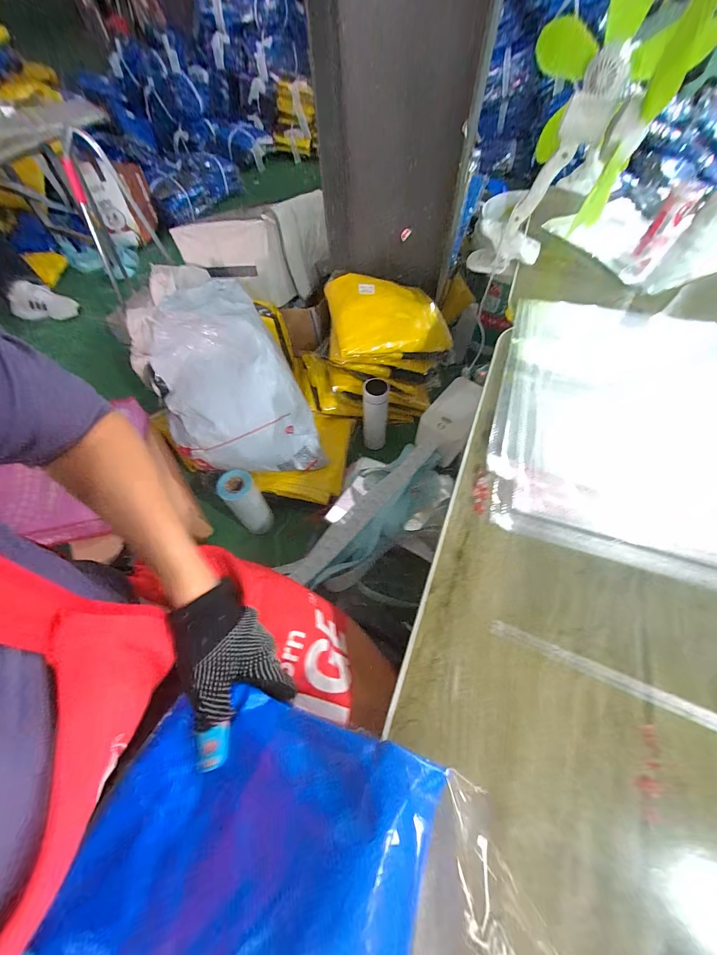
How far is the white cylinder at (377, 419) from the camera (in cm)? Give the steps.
Opposite edges: (375, 378), (375, 451)
Physical size ≈ 19.7 cm
Size in pixels = 451 - 378 = 73 px
Focal length ≈ 340 px
Distance from the camera = focal length · physical size / size in pixels = 340 · 19.7 / 73 = 91.8 cm
